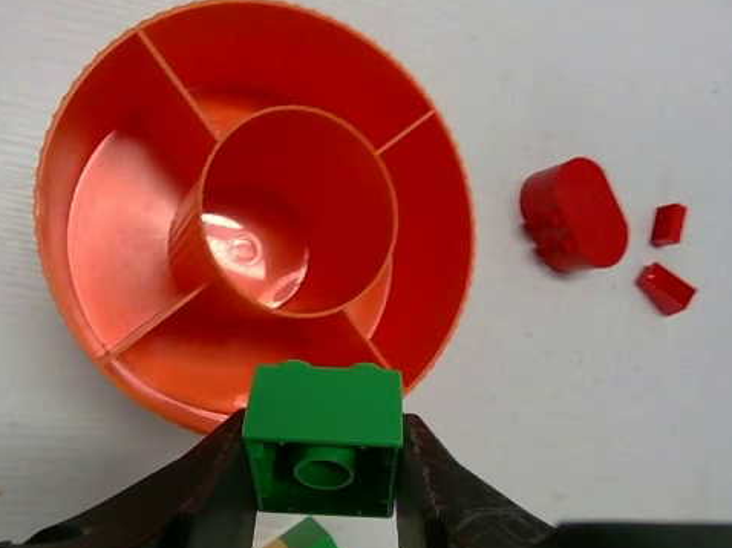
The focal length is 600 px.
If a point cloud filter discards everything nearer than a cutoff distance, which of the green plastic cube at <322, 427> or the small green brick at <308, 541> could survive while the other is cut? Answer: the small green brick
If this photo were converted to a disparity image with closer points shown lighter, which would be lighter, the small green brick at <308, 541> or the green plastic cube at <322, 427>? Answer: the green plastic cube
